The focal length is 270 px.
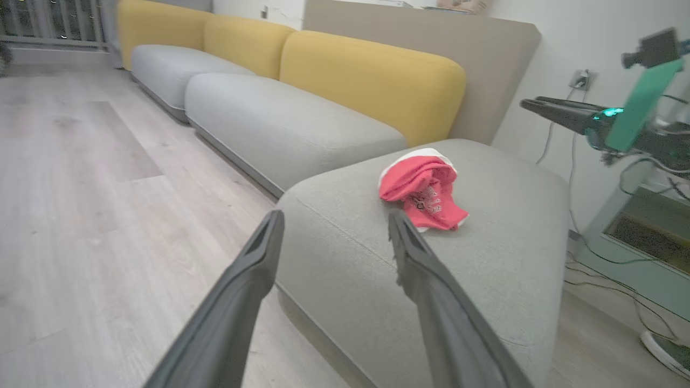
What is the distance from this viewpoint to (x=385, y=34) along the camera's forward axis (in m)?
1.570

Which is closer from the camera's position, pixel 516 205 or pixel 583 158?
pixel 516 205

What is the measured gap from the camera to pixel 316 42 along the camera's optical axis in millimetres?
1586

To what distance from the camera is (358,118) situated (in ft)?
3.829

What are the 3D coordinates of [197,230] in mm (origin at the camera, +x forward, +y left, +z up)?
(869, 485, -153)

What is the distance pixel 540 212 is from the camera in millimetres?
661

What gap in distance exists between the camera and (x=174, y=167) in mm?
1181

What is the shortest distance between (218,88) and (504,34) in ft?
4.449

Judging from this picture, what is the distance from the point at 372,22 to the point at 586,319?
5.861ft

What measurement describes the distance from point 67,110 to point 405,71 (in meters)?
1.950

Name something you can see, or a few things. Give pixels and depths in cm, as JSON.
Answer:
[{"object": "wall outlet", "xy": [579, 81], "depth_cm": 116.0}, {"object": "seat", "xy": [485, 253], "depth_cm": 45.7}, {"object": "jersey", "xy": [422, 194], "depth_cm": 49.5}]

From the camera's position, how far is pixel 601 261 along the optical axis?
1100 millimetres

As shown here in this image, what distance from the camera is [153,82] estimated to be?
174.7 centimetres

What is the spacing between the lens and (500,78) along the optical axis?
120.3 centimetres

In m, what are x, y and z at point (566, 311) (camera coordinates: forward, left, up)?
(0.875, -0.779, -0.443)

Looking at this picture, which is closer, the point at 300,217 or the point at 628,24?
the point at 300,217

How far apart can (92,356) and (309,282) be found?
1.538 feet

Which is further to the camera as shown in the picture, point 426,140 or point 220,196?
point 426,140
